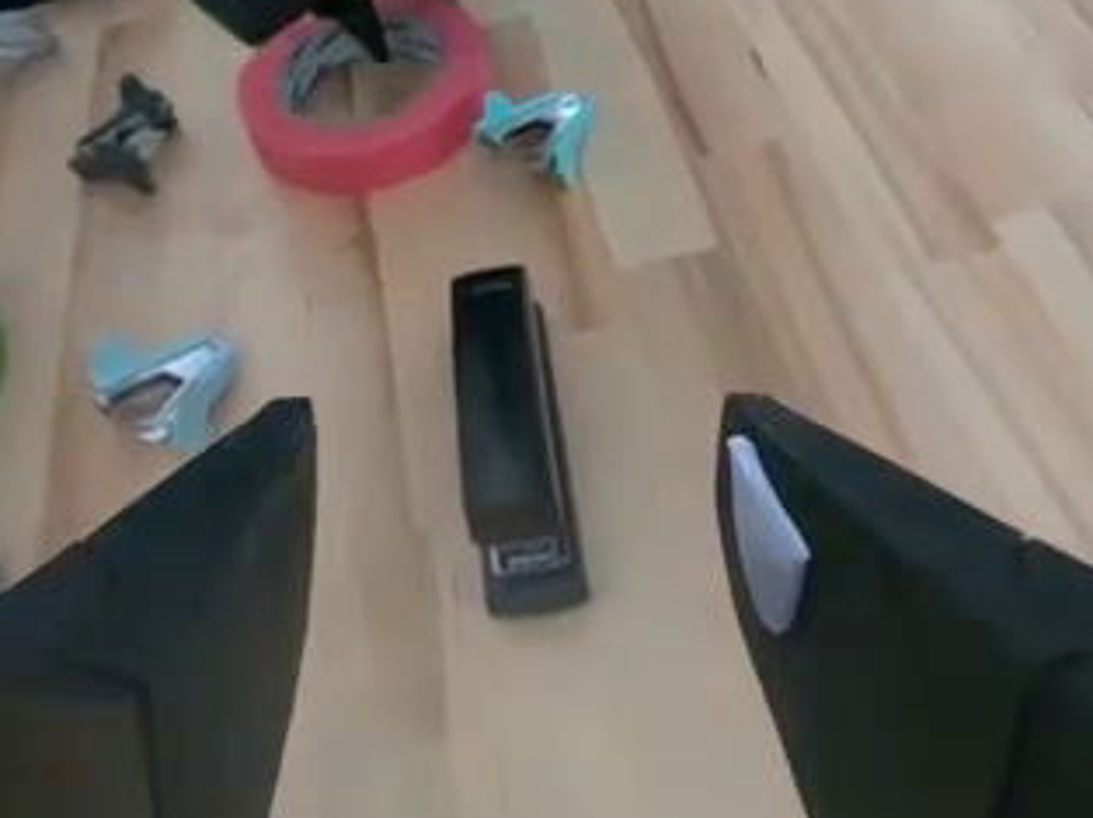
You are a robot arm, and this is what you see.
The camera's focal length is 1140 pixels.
### Using depth, how far is the teal staple remover at (x=541, y=127) from the black stapler at (x=516, y=492)? [cm]
roughly 20.2 cm

### narrower than 6 cm, the black stapler at (x=516, y=492)? Return a boolean.
True

### Could you estimate how far the teal staple remover at (x=541, y=127) is from the camera? [cm]
About 49.2 cm.

### How much distance separates the camera from the black stapler at (x=516, y=492)? [cm]
Depth: 33.5 cm.

### The black stapler at (x=516, y=492) length? [cm]
11.9 cm or so.

